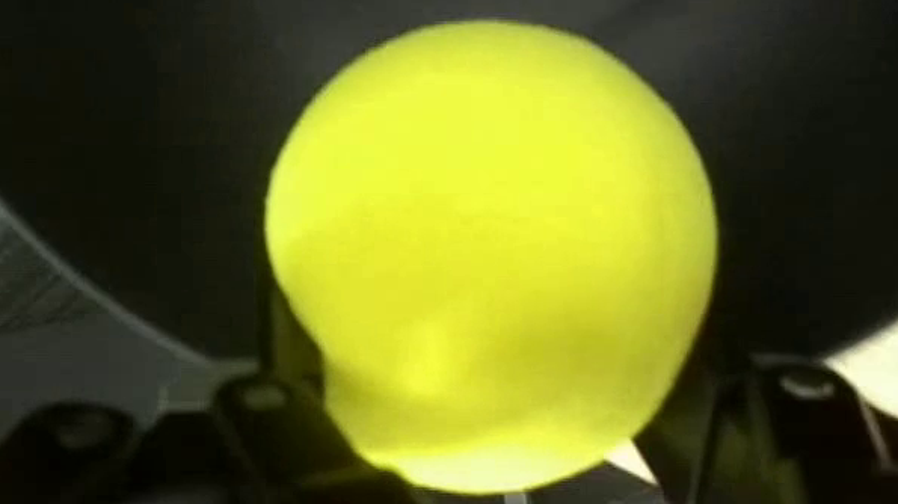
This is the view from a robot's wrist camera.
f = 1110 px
For the yellow-green round fruit, is its width over 40 millimetres? (Y/N)
Y
How far is the yellow-green round fruit from where the picture was taken? (in millimeters)
~139 millimetres
